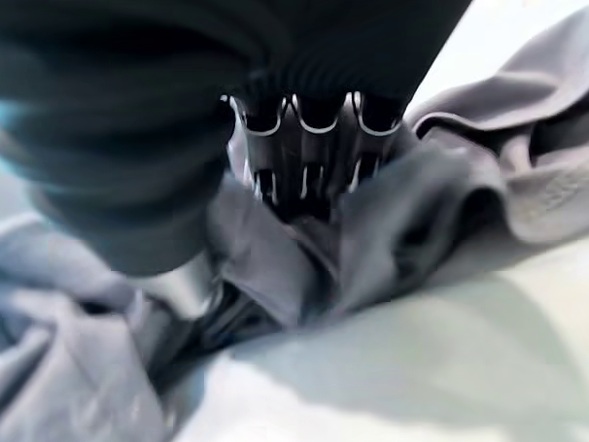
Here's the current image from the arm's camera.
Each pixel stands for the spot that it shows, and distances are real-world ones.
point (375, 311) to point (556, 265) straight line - 0.055 metres
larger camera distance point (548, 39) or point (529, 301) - Point (548, 39)
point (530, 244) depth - 0.104 metres
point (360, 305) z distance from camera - 0.093 metres
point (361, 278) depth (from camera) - 0.086 metres
